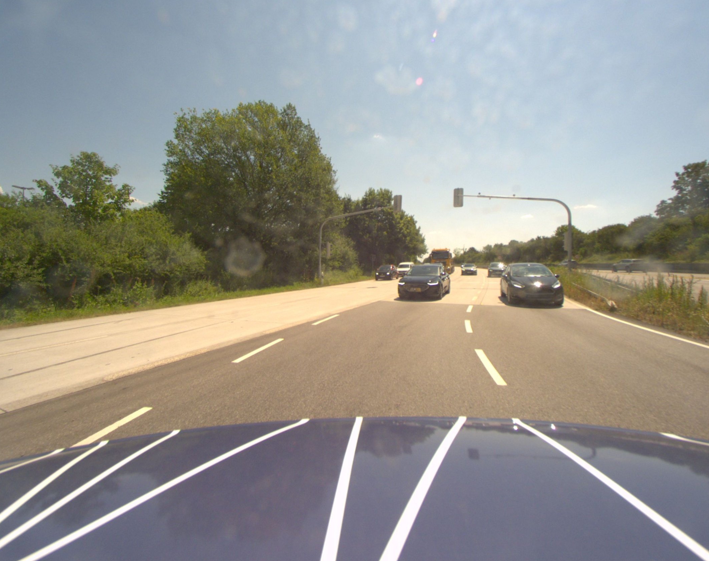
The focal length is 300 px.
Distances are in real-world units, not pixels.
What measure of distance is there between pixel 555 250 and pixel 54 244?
90597 mm

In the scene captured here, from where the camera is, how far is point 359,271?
1351 inches

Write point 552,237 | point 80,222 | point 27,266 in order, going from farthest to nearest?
1. point 552,237
2. point 80,222
3. point 27,266

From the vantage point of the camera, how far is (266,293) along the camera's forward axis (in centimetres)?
1815

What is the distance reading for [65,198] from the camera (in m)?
15.1

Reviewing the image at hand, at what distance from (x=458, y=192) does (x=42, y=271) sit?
71.0ft

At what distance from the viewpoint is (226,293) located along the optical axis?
18398mm

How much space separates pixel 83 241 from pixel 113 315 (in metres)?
4.22

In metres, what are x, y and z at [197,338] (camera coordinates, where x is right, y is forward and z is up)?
(-3.66, 7.26, -1.34)

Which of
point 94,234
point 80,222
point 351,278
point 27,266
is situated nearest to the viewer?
point 27,266

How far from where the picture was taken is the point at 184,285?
675 inches

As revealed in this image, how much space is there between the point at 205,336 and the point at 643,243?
58.4m

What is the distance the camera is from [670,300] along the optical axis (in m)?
8.26

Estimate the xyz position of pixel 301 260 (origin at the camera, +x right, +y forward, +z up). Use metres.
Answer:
(-4.74, 27.30, 1.79)

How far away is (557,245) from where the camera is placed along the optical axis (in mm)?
78297

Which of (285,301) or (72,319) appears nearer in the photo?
(72,319)

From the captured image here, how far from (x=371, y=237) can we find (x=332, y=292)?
33878mm

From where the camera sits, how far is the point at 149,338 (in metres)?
7.53

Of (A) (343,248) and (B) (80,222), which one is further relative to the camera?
(A) (343,248)

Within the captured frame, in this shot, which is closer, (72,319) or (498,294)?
(72,319)

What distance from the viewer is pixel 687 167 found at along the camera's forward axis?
132 feet

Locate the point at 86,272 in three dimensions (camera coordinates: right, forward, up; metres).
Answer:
(-10.75, 12.44, 0.36)

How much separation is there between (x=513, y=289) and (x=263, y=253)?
749 inches
